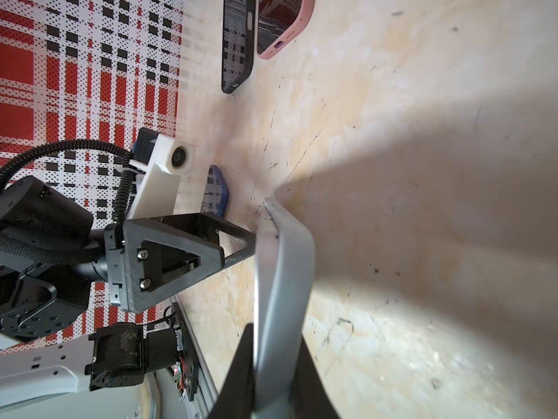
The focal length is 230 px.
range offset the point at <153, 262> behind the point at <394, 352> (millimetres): 59
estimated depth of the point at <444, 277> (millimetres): 105
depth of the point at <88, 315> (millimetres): 630
